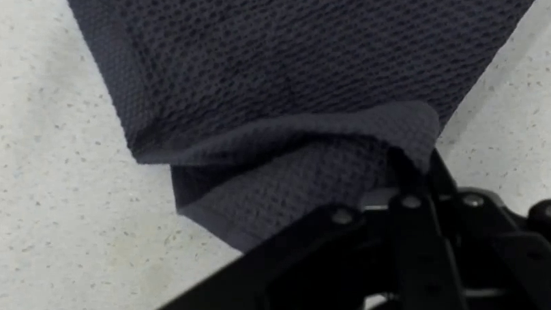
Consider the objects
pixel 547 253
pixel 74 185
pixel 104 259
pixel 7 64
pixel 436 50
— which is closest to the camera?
pixel 547 253

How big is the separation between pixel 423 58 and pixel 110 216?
0.646 ft

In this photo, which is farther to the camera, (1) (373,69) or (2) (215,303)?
(1) (373,69)

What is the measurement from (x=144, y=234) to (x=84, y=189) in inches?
1.68

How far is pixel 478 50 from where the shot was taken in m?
0.234

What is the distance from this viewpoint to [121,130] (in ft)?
0.901

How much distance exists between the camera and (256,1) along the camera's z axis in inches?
9.25

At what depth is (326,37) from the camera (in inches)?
9.54

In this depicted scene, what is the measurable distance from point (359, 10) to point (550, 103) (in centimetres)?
12.5

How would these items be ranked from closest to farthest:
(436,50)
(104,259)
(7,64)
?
(436,50) < (7,64) < (104,259)

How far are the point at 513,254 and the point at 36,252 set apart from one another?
0.289 metres

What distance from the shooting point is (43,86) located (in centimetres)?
26.3

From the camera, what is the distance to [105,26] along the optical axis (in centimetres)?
24.5

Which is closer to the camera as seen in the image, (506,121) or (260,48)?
(260,48)

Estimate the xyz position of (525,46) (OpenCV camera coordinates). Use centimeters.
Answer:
(13.2, -5.7, 25.0)

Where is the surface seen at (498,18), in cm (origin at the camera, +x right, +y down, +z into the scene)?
(10.6, -6.5, 22.5)

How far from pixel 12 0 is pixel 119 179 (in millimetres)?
104

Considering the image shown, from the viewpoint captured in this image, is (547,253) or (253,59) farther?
(253,59)

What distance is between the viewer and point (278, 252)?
108 mm

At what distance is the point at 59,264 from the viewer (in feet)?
1.041

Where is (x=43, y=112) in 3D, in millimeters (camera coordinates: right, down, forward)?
(-119, -23, 270)

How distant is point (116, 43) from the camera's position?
247 mm
